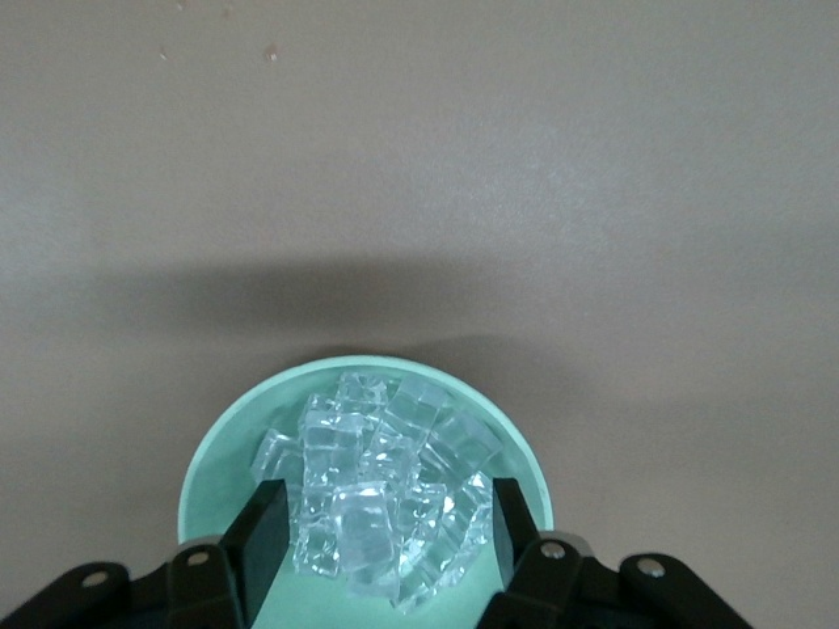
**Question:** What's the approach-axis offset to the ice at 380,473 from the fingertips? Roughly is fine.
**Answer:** 2 inches

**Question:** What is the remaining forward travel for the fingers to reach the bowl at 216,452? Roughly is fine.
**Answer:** 1 inch

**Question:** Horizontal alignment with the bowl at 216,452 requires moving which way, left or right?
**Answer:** left

